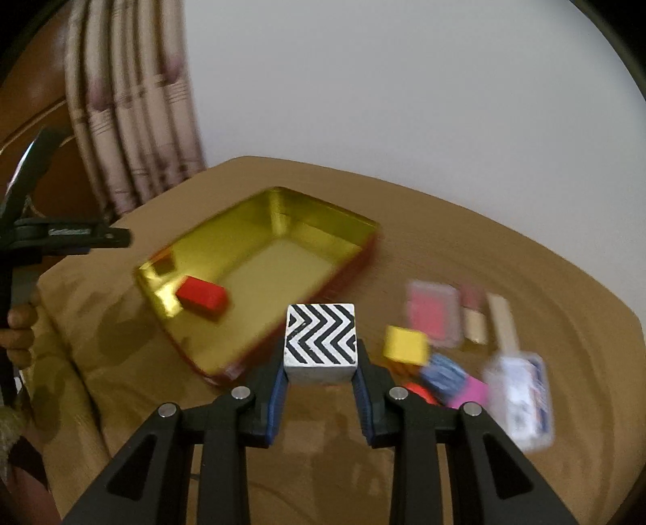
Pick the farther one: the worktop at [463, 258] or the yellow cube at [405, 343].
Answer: I'd go with the worktop.
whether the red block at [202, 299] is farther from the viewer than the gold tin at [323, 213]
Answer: no
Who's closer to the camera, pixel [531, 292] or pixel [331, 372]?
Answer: The closer one is pixel [331, 372].
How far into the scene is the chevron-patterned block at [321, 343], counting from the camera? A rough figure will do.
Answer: Depth: 10 cm.
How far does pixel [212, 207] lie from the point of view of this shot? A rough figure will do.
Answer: 44 cm or so.
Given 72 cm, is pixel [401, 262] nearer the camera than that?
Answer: yes
